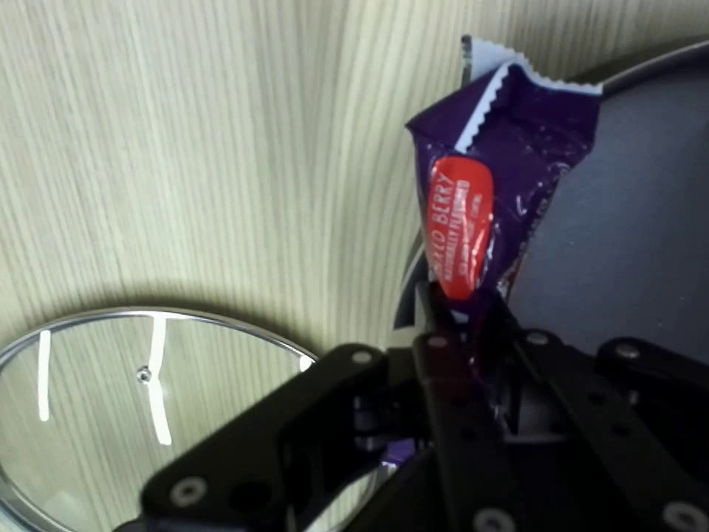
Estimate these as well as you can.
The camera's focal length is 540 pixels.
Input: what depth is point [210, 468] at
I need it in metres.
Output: It's 0.090 metres away.
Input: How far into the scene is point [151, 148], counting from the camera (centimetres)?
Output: That's 26.5 centimetres.
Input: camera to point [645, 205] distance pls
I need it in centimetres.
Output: Estimated at 27.4 centimetres.
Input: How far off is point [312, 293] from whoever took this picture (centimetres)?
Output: About 30.8 centimetres from the camera.
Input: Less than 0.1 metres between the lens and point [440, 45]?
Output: No.
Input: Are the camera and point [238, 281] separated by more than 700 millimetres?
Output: No.
